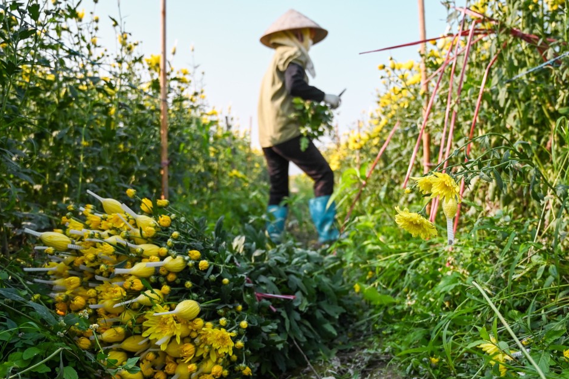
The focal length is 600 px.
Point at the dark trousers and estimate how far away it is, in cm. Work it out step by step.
Position in the image: (300, 161)
Edge pixels: (267, 164), (334, 176)
Size in the image = √((334 - 267)² + (176 - 164)²) = 68 px
Real size ≈ 47.7 cm
Depth = focal length · real size / size in the image = 600 · 47.7 / 68 = 420.9 cm
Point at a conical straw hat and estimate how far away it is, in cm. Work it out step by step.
Position in the image: (293, 25)
Edge pixels: (264, 31), (325, 29)
Size in the image = √((325 - 264)² + (31 - 29)²) = 61 px
Real size ≈ 41.7 cm
Depth = focal length · real size / size in the image = 600 · 41.7 / 61 = 410.2 cm
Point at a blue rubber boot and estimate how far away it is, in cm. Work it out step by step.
Position in the image: (324, 219)
Edge pixels: (318, 196), (329, 241)
Size in the image = √((329 - 318)² + (241 - 196)²) = 46 px
Real size ≈ 32.7 cm
Depth = focal length · real size / size in the image = 600 · 32.7 / 46 = 426.5 cm
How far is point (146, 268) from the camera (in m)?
2.260
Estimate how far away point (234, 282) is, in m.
2.417
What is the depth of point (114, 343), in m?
2.229
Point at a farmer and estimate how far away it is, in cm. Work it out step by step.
Position in the image: (288, 128)
Edge pixels: (286, 14), (320, 243)
Size in the image = √((320 - 286)² + (243 - 14)²) = 232 px
Real size ≈ 160.4 cm
Depth = focal length · real size / size in the image = 600 · 160.4 / 232 = 414.8 cm
